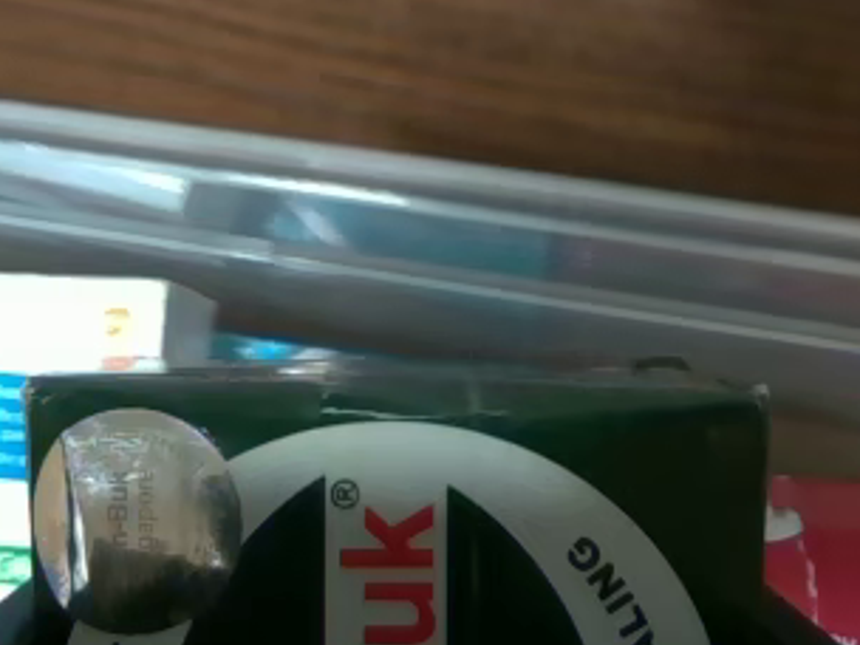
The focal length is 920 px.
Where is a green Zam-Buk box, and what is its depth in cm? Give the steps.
Pixel: (400, 570)
Endpoints: (38, 592), (759, 592)
Span in the image = 759 - 38 = 721 px
Physical span ~ 6.0 cm
Distance from the camera = focal length * physical span / span in the image = 920 * 6.0 / 721 = 7.7 cm
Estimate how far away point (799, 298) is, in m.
0.184
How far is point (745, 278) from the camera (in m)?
0.185
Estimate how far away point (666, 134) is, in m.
0.191
